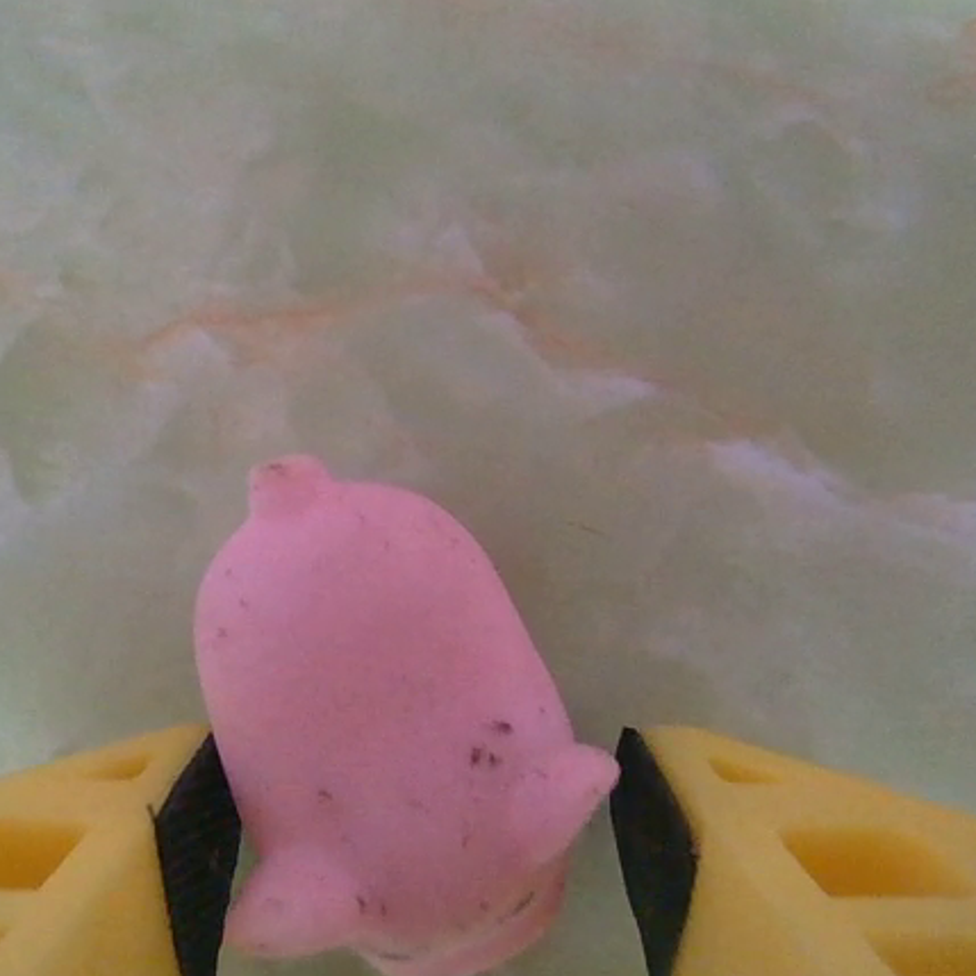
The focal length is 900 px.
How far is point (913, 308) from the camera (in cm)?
10.4
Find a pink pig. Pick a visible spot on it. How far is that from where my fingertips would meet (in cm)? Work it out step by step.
Where the fingertips would meet: pixel (428, 715), depth ~ 9.5 cm
Pink pig: pixel (415, 788), depth ~ 7.8 cm
Forward = object depth - fingertip depth = 7.8 - 9.5 = -1.7 cm
Right of the fingertips ~ -0.1 cm
Down from the fingertips ~ 0.1 cm
Straight-line distance = sqrt(forward**2 + right**2 + down**2) = sqrt((-1.7)**2 + (-0.1)**2 + 0.1**2) = 1.7 cm
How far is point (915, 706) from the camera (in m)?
0.098
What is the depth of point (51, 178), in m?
0.106
